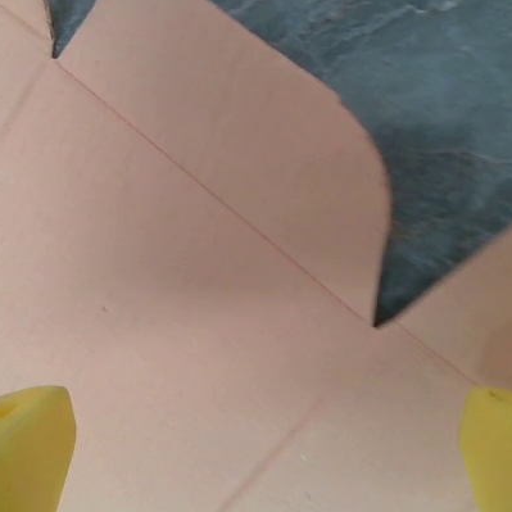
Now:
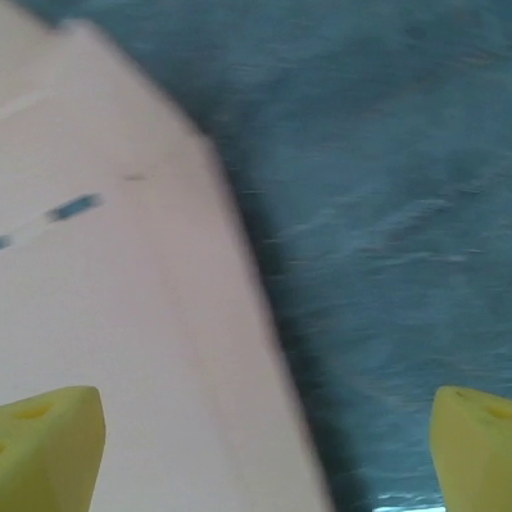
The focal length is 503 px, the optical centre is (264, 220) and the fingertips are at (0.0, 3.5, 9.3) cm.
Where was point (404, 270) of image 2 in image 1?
[381, 38]
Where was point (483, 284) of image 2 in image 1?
[490, 32]
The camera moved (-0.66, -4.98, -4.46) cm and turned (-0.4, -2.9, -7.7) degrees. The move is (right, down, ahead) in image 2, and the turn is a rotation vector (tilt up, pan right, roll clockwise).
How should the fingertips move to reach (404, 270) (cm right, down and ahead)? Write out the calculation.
Same point in image 1: (381, 38)
Lens distortion: small
Without the rotation = (381, 38) rotated by (0.4, 2.9, 7.7) degrees = (433, 51)
Disparity in y = 51 - 270 = -219 px
Pixels from centre = 51 - 220 = -169 px
Depth = (focal length * move down - pixels from centre * move ahead) / disparity = (503 * (-4.98) - (-169) * (-4.46)) / (-219) = (-2504.94 - 753.74) / (-219) = -3258.68 / (-219) = 14.9 cm
Right of the camera = (x - centre x) * depth / focal length = (404 - 264) * 14.9 / 503 = 4.1 cm
Down from the camera = (y - centre y) * depth / focal length = (270 - 220) * 14.9 / 503 = 1.5 cm
From the fingertips = (right, down, depth) - fingertips = (4.1, 1.5, 14.9) - (0.0, 3.5, 9.3) = (4.1, -2.0, 5.6) cm
Is that point where the fingertips would close? no
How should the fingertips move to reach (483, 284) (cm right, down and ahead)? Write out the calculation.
Same point in image 1: (490, 32)
Lens distortion: small
Without the rotation = (490, 32) rotated by (0.4, 2.9, 7.7) degrees = (546, 58)
Disparity in y = 58 - 284 = -226 px
Pixels from centre = 58 - 220 = -162 px
Depth = (focal length * move down - pixels from centre * move ahead) / disparity = (503 * (-4.98) - (-162) * (-4.46)) / (-226) = (-2504.94 - 722.52) / (-226) = -3227.46 / (-226) = 14.3 cm
Right of the camera = (x - centre x) * depth / focal length = (483 - 264) * 14.3 / 503 = 6.2 cm
Down from the camera = (y - centre y) * depth / focal length = (284 - 220) * 14.3 / 503 = 1.8 cm
From the fingertips = (right, down, depth) - fingertips = (6.2, 1.8, 14.3) - (0.0, 3.5, 9.3) = (6.2, -1.7, 5.0) cm
Is that point where the fingertips would close? no
